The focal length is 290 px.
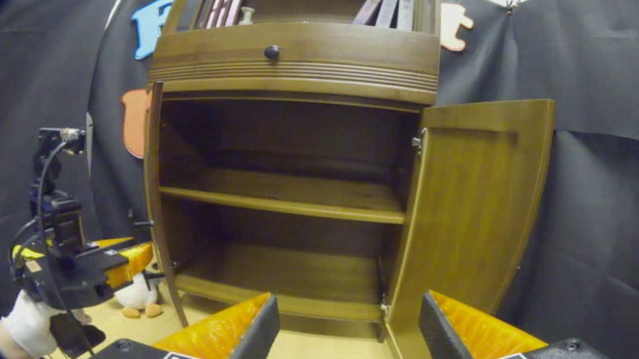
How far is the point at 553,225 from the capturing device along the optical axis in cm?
69.7

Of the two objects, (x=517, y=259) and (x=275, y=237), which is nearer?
(x=517, y=259)

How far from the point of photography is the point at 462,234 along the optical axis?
34.1cm

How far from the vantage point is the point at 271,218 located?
108.8 centimetres

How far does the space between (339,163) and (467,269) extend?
760 mm

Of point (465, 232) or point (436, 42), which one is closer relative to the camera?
point (465, 232)

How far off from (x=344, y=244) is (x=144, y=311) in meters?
0.786

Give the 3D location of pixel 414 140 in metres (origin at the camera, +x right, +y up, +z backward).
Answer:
(0.194, 0.094, -0.543)

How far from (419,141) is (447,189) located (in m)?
0.165

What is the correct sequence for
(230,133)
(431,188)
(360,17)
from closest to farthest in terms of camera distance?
(431,188) → (360,17) → (230,133)

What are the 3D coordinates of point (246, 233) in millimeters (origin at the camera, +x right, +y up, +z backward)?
(-309, -252, -1111)

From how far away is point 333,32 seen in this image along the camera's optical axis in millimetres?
505

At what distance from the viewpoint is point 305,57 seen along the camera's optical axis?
52.1cm

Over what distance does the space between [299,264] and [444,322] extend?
0.935m

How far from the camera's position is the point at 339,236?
1.074 metres

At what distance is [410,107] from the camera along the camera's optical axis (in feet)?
1.767

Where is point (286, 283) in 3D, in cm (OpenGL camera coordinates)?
(-11.6, -38.2, -84.9)

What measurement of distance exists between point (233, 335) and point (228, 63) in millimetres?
584

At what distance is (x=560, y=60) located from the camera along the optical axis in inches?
26.58

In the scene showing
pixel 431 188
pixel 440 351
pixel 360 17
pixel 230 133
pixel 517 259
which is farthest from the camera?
pixel 230 133

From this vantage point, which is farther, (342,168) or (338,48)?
(342,168)

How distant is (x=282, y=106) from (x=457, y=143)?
75.1cm

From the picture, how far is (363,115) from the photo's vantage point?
0.985m
